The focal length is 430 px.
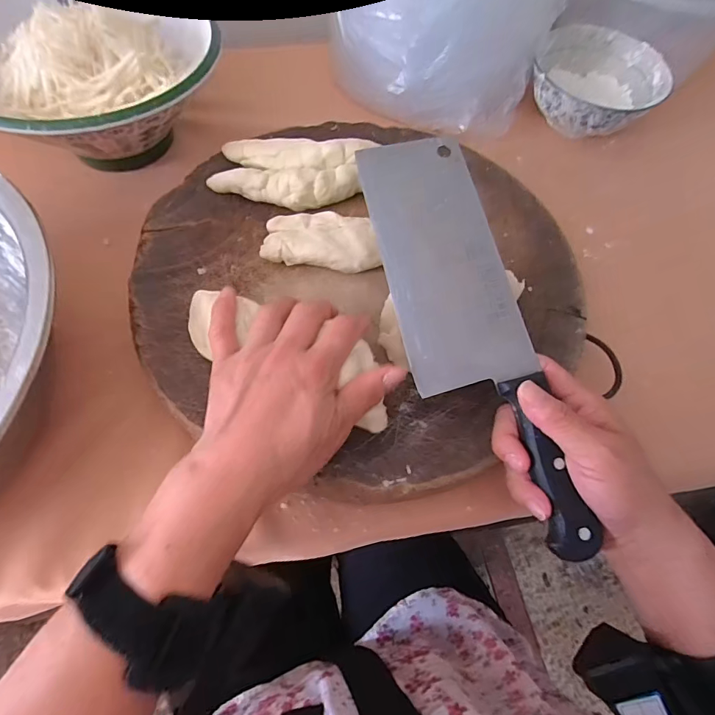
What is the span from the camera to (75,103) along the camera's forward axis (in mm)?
355

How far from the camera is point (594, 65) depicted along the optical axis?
512 millimetres

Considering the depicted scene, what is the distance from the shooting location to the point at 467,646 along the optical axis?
35.6 cm

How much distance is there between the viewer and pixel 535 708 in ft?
0.901

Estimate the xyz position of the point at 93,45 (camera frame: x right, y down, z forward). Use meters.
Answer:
(-0.220, -0.260, 0.356)

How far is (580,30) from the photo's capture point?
493 millimetres

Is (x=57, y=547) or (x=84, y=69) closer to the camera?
(x=57, y=547)

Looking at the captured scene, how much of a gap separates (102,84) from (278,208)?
0.578 feet

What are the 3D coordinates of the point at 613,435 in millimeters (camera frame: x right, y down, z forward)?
(144, 44, 241)

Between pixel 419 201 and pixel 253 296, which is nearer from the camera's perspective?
pixel 419 201

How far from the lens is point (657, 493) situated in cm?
24.0

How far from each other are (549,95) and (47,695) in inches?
23.69

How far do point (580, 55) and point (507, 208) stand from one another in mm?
282

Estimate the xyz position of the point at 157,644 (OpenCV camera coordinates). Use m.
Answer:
(-0.084, 0.121, 0.181)

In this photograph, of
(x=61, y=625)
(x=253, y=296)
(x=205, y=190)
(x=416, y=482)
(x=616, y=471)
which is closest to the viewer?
(x=61, y=625)

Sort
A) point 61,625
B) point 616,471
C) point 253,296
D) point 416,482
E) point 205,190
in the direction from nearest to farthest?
1. point 61,625
2. point 616,471
3. point 416,482
4. point 253,296
5. point 205,190

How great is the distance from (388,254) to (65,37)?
1.073ft

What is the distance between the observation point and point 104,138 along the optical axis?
1.151ft

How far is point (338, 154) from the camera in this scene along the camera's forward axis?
363 millimetres

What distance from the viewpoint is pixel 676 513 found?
240 mm

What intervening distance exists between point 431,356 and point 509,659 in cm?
24.4

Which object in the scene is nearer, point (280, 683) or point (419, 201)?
point (419, 201)

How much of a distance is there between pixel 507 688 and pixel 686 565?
159 millimetres
